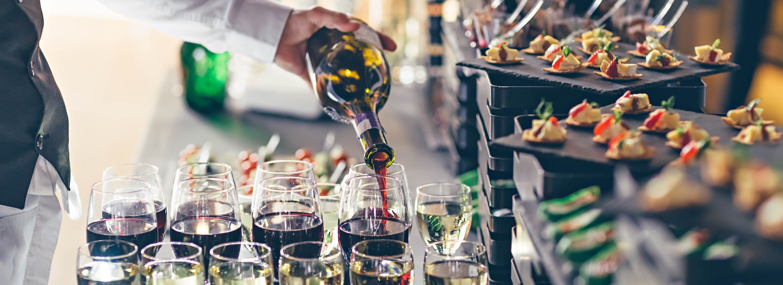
Query: Does the glass of white wine @ (443, 211) measure less than 4 cm from side to side? Reply YES or NO.
Result: NO
Query: Say the depth of the dark wine bottle in background @ (353, 84). Answer in a sentence.
Result: From the look of it, the dark wine bottle in background @ (353, 84) is 161 cm from the camera.
Query: Report the depth value at the glass of white wine @ (443, 211). Answer in a sentence.
Result: The glass of white wine @ (443, 211) appears at a camera distance of 143 cm.
